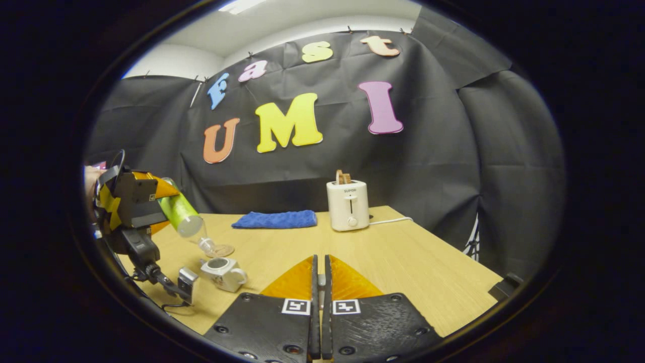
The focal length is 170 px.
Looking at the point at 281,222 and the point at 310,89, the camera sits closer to the point at 281,222.
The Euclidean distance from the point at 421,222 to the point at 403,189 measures 18.7 centimeters.
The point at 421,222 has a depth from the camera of 58.8 centimeters.
